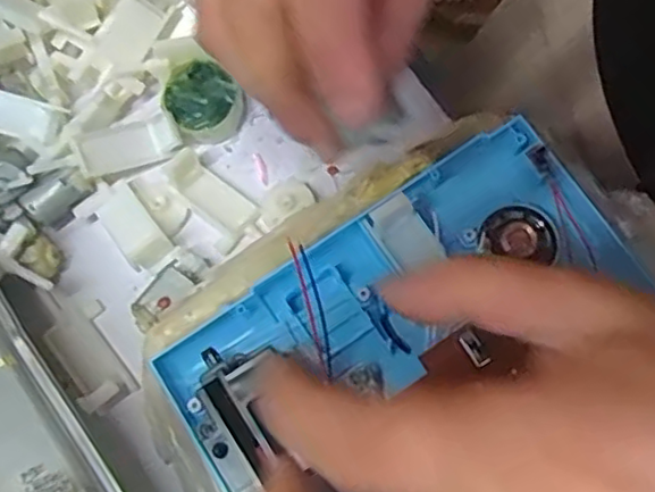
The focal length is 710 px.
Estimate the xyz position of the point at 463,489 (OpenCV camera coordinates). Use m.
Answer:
(0.028, 0.050, 0.146)

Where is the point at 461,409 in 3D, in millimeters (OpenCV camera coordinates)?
(29, 35, 153)

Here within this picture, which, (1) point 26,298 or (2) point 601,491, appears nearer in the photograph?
(2) point 601,491

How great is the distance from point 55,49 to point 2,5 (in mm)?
26

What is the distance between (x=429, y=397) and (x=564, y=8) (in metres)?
0.29

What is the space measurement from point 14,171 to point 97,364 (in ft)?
0.28

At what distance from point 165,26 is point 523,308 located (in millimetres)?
211

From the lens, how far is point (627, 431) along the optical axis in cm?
14.9

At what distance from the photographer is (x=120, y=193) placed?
307mm

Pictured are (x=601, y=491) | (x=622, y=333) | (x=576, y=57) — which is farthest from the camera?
(x=576, y=57)

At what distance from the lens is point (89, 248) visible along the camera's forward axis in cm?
31.0

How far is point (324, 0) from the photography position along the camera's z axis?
0.17 m

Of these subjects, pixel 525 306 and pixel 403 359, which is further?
pixel 403 359

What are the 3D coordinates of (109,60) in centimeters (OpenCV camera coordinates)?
(-9.2, -7.9, 30.7)

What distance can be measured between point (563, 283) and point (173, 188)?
18.2 centimetres

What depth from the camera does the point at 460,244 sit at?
0.26 metres

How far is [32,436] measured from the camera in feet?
0.93

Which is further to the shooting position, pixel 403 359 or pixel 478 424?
pixel 403 359

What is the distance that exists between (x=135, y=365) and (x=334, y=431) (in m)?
0.16

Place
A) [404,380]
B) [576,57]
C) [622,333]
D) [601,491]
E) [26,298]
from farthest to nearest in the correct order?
[576,57] → [26,298] → [404,380] → [622,333] → [601,491]

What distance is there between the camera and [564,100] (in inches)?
14.67

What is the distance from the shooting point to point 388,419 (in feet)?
0.51

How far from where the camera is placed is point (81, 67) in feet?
1.02
